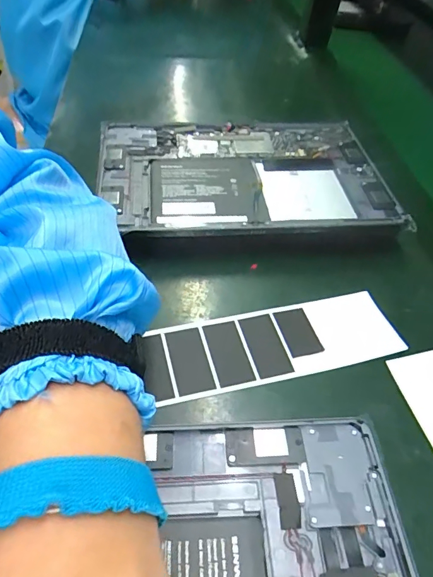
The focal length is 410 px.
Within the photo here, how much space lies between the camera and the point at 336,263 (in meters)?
0.340

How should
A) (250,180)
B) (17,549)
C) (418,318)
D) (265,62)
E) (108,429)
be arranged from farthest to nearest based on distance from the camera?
(265,62), (250,180), (418,318), (108,429), (17,549)

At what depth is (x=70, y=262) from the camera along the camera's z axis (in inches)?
7.15

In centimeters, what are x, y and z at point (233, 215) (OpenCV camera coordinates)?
(1.3, -6.0, 33.9)

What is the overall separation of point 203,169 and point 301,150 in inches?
4.23

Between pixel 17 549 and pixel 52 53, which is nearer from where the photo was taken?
pixel 17 549

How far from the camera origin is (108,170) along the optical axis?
14.60 inches

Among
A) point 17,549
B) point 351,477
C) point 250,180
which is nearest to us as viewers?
point 17,549

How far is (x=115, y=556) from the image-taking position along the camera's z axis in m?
0.124

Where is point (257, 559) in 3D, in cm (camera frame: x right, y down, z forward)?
(1.8, 11.9, 18.3)

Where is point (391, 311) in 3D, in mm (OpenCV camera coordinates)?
(132, 17, 314)

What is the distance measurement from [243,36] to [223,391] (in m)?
0.726

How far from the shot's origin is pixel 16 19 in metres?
0.826

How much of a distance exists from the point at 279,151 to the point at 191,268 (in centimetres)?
16.8

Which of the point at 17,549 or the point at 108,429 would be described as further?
the point at 108,429

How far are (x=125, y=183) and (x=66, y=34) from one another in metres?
0.607

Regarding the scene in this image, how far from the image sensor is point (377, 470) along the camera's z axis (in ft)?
0.682

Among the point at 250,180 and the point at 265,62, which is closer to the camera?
the point at 250,180

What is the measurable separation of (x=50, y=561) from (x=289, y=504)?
0.394 ft

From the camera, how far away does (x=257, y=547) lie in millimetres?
186

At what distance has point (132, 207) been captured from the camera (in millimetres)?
340

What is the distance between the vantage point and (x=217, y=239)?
1.085 ft

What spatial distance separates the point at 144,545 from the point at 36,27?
947 mm
